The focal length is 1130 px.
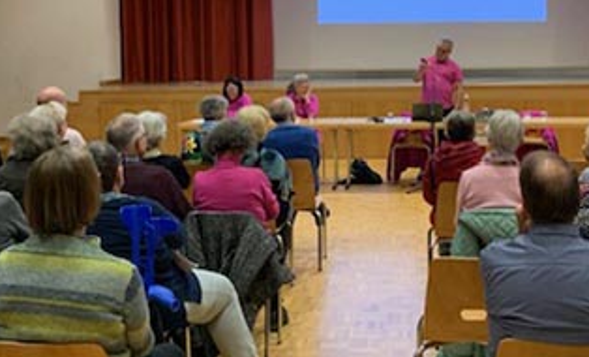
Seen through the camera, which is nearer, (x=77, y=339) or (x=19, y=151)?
(x=77, y=339)

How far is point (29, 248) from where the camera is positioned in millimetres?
3046

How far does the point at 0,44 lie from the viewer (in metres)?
13.5

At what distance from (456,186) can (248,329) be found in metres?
1.70

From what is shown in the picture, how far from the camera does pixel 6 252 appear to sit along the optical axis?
10.1 ft

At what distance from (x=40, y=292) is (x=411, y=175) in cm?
880

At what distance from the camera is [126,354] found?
3.09 m

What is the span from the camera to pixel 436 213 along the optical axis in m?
6.04

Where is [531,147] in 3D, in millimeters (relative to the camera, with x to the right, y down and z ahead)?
(1585, -207, 7485)

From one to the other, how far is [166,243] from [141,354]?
0.88 meters

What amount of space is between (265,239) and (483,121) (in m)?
4.81

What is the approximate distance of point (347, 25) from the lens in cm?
1347

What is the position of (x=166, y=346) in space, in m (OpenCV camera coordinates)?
(-0.38, 0.50, 3.43)

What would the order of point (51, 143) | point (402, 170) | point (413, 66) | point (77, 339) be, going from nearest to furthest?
point (77, 339) → point (51, 143) → point (402, 170) → point (413, 66)

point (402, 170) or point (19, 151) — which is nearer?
point (19, 151)

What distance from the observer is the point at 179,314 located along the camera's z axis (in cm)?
398

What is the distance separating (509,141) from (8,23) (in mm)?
9672

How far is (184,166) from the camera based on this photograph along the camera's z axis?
20.8 feet

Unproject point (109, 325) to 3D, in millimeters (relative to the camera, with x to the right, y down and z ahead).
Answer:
(-478, 383, 2994)

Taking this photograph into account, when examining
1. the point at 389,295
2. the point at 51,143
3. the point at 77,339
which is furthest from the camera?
the point at 389,295

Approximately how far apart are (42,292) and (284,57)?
35.8 ft

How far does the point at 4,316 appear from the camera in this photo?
304 centimetres

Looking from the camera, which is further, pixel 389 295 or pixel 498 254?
pixel 389 295
